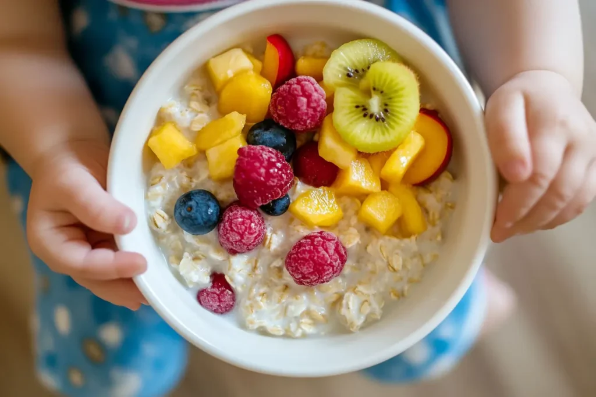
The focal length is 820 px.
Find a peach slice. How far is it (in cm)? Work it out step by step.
Pixel: (430, 149)
Opposite edges: (423, 183), (437, 112)
Apparent span = √((437 - 423)² + (183 - 112)²) = 72 px
Real span ≈ 2.8 cm
Distance = focal length · real span / apparent span = 820 · 2.8 / 72 = 31.9 cm
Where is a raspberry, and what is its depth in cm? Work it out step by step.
Pixel: (316, 258)
Opposite edges: (288, 272), (343, 245)
Apparent span = √((343 - 288)² + (272 - 245)²) = 61 px
Real span ≈ 2.3 cm
Distance = focal length · real span / apparent span = 820 · 2.3 / 61 = 30.9 cm
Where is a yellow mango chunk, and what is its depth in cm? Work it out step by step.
Pixel: (335, 146)
Opposite edges: (323, 120), (347, 167)
Apparent span = √((347 - 323)² + (167 - 120)²) = 53 px
Real span ≈ 2.0 cm
Distance = focal length · real span / apparent span = 820 · 2.0 / 53 = 30.9 cm
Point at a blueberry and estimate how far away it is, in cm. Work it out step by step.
Pixel: (273, 138)
Opposite edges: (250, 128), (295, 146)
Apparent span = √((295 - 250)² + (146 - 128)²) = 48 px
Real span ≈ 1.8 cm
Distance = focal length · real span / apparent span = 820 · 1.8 / 48 = 30.8 cm
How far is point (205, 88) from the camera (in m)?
0.323
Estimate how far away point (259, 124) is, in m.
0.316
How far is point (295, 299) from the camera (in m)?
0.320
